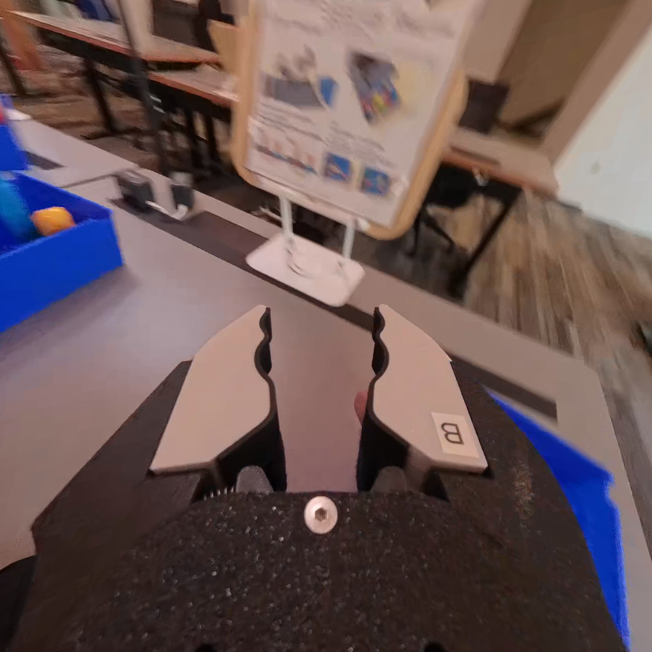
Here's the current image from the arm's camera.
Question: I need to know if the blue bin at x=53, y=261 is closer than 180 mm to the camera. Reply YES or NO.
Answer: NO

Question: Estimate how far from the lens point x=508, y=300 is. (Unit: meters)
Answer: It's roughly 1.932 m from the lens.

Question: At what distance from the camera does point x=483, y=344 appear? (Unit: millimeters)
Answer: About 544 mm.

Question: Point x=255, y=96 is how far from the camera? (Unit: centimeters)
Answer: That's 43.6 cm.

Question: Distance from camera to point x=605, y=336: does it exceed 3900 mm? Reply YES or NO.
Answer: NO

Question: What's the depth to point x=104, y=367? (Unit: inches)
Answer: Roughly 14.8 in from the viewpoint.

